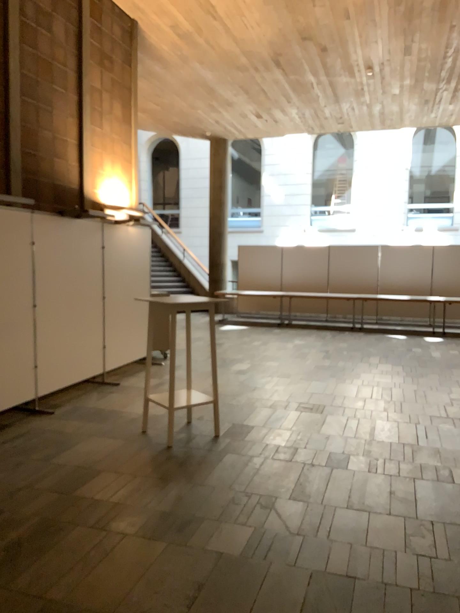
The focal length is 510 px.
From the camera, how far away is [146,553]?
2.62m

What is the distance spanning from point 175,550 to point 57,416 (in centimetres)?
246

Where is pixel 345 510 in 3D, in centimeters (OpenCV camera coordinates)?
(70, 126, 309)

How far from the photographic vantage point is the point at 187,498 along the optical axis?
321 cm

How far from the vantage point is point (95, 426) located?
4488 millimetres

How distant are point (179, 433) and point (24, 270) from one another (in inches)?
82.7

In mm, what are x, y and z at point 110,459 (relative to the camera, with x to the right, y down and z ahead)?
(-874, 1177, 3785)

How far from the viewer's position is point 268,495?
3.26m

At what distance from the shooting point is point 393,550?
2.67m

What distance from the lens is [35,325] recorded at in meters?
4.94

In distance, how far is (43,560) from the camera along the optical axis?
2.56 m

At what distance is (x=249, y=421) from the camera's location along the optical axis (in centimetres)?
464

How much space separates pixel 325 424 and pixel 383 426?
499 mm

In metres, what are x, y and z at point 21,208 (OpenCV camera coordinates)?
(-1.94, -0.85, 4.80)

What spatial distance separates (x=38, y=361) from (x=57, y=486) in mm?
1887

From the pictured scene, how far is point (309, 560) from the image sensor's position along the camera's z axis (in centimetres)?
257

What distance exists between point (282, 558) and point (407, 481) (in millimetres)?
1318
